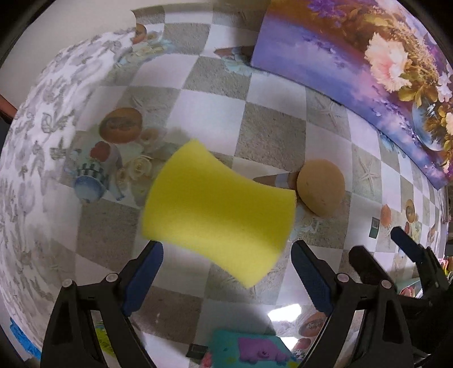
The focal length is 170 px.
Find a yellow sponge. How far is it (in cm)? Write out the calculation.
Pixel: (200, 206)
Endpoints: (199, 253), (239, 175)
Apparent span = √((239 - 199)² + (253 - 175)²) = 88 px
True span ≈ 5.7 cm
Distance from the camera = focal length × true span / apparent span = 170 × 5.7 / 88 = 11.0 cm
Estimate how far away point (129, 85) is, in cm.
14.4
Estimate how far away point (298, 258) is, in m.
0.099
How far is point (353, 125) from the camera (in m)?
0.165
